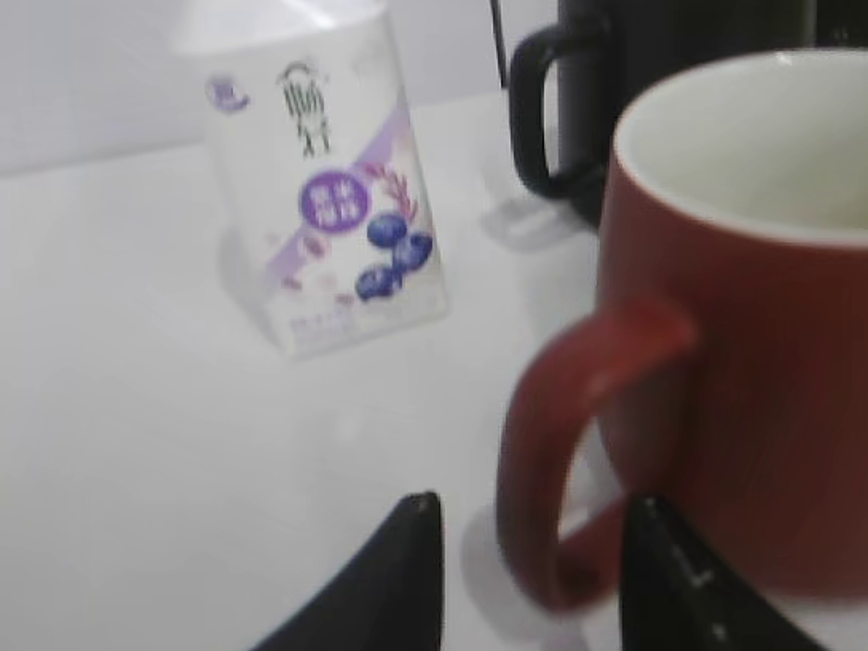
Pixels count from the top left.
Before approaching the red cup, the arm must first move forty millimetres to the right and twenty-nine millimetres up.
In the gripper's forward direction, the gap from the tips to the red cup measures thirteen millimetres.
